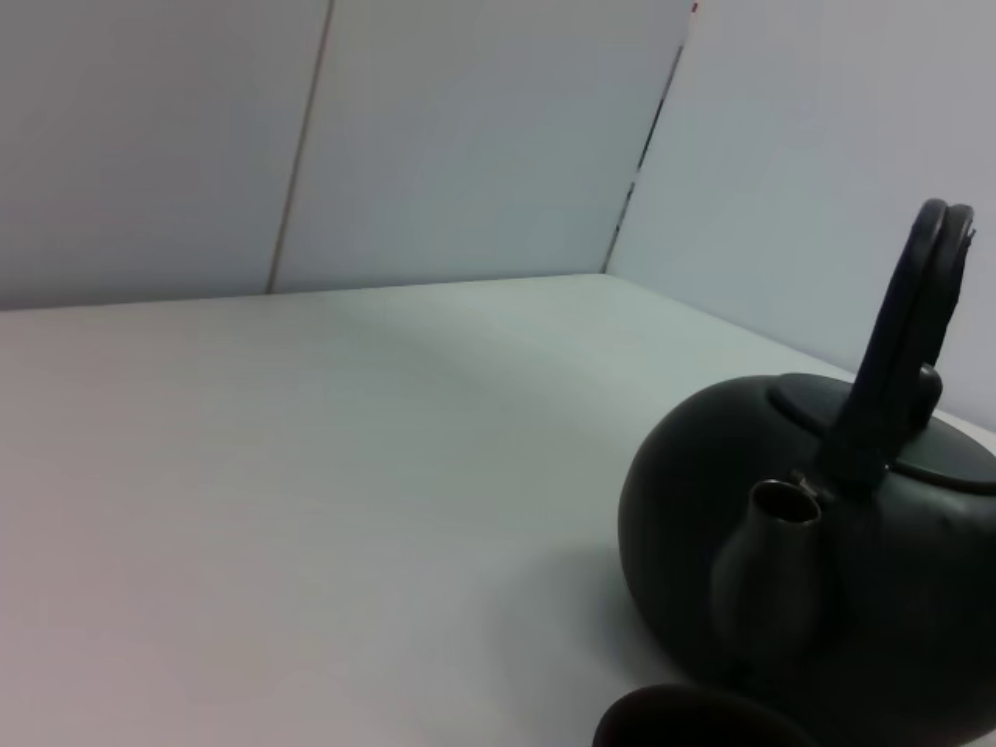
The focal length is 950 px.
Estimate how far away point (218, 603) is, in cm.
26.6
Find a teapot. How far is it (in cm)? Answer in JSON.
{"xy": [806, 520], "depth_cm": 21.0}
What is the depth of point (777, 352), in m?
0.76
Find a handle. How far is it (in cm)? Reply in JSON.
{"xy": [894, 397], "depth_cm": 24.9}
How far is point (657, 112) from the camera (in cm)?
80.8
